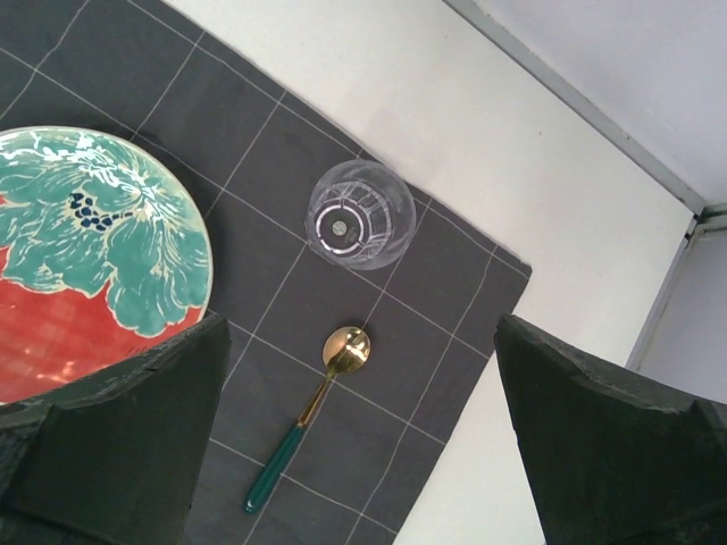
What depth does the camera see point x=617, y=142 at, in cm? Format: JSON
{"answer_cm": 52.3}
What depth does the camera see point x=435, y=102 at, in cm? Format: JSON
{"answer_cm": 45.6}
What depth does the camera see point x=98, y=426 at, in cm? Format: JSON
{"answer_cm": 7.5}
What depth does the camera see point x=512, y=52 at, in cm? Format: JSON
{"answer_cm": 48.7}
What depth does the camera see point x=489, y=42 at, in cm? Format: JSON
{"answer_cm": 47.8}
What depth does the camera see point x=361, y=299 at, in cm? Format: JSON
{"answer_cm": 42.4}
